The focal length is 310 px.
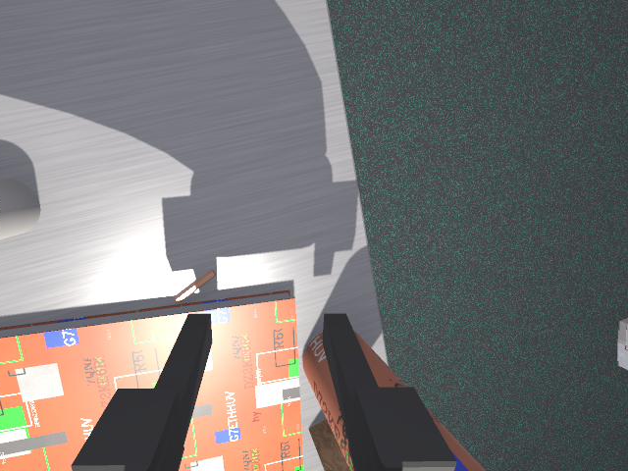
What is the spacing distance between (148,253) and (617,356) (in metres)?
2.22

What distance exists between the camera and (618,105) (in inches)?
54.71

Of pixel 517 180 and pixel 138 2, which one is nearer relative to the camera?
pixel 138 2

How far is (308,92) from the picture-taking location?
209 millimetres

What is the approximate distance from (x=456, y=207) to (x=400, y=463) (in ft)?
4.13

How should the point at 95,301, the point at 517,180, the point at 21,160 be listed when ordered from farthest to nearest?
the point at 517,180 → the point at 95,301 → the point at 21,160

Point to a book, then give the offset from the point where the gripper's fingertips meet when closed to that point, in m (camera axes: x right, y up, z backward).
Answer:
(82, 362), offset (-0.117, -0.026, 0.004)

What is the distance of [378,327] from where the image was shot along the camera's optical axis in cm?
26.2

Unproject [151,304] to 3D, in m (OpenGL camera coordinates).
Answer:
(-0.113, -0.048, -0.200)

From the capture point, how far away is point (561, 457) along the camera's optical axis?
171.4 cm

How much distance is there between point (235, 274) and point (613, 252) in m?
1.90

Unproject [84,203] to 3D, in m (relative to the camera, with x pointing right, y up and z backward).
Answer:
(-0.144, 0.020, -0.176)

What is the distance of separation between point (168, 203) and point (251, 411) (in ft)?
0.53

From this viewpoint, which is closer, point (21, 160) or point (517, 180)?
point (21, 160)

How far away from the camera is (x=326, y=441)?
9.56 inches

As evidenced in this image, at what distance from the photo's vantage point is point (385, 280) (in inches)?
47.27

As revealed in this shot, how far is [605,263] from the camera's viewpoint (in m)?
1.54

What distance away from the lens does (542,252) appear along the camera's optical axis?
141.4cm
